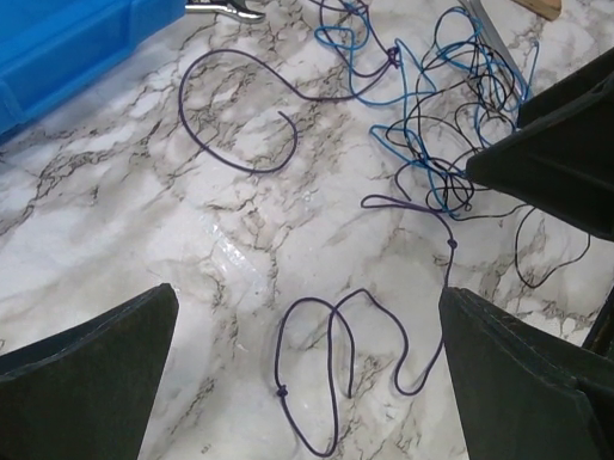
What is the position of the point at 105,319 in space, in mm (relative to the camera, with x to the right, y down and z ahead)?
(-48, 22, 114)

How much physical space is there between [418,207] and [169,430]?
20.9 centimetres

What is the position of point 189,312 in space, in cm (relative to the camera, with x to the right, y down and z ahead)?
(-6.1, 4.3, 24.7)

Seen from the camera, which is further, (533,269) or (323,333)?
(533,269)

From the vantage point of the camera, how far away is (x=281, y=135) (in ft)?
1.00

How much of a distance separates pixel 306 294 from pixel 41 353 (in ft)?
0.62

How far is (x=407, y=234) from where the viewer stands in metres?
0.31

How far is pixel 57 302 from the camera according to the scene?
0.23m

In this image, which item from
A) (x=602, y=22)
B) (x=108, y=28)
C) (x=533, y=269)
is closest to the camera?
(x=108, y=28)

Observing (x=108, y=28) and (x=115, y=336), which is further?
(x=108, y=28)

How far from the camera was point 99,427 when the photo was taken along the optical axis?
99 mm

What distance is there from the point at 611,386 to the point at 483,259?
27.1cm

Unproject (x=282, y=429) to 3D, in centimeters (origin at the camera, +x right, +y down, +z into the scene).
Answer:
(-1.3, 10.4, 24.2)

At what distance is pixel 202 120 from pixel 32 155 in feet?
0.31

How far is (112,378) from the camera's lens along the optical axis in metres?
0.10

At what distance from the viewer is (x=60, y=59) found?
0.22 m

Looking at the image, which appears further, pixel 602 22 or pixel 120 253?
pixel 602 22

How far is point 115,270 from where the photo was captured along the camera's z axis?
9.52 inches

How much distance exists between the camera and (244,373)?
0.804 ft

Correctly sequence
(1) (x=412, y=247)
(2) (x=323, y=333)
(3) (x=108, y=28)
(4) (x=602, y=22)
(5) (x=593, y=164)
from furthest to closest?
(4) (x=602, y=22), (1) (x=412, y=247), (2) (x=323, y=333), (3) (x=108, y=28), (5) (x=593, y=164)

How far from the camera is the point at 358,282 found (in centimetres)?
28.8

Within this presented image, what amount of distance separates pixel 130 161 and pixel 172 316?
0.15m

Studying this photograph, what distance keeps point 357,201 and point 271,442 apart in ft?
0.51
